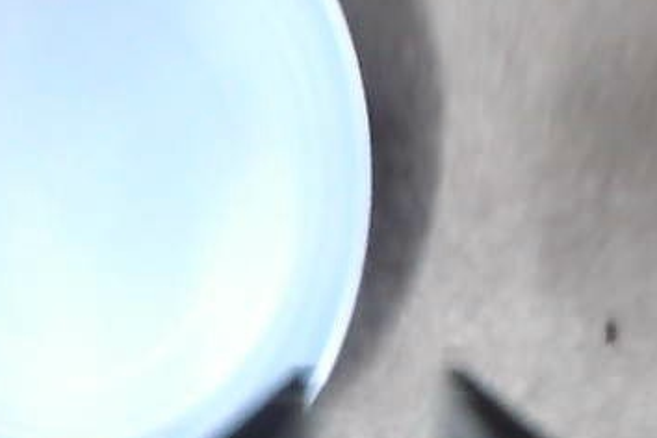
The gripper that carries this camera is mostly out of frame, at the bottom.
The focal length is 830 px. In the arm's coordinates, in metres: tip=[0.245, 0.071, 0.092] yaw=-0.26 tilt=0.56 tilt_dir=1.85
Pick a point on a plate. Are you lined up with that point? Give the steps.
Plate: pixel (51, 154)
Spot straight below the gripper: (480, 384)
Offset right in the image: about -0.118 m
Offset up in the image: about 0.059 m
Image right, in the arm's axes = (cos(yaw), sin(yaw)) = (cos(-0.26), sin(-0.26)) = (0.966, -0.257)
Image up, in the arm's axes = (-sin(yaw), cos(yaw)) = (0.257, 0.966)
Move = offset right * image right + offset up * image up = -0.118 * (0.966, -0.257) + 0.059 * (0.257, 0.966) = (-0.099, 0.087) m
New position = tip + move = (0.245, 0.071) + (-0.099, 0.087) = (0.146, 0.158) m
Length of the move = sqrt((-0.099)^2 + 0.087^2) = 0.132 m
Lined up (within 0.02 m)? 0.132 >= 0.02, so no
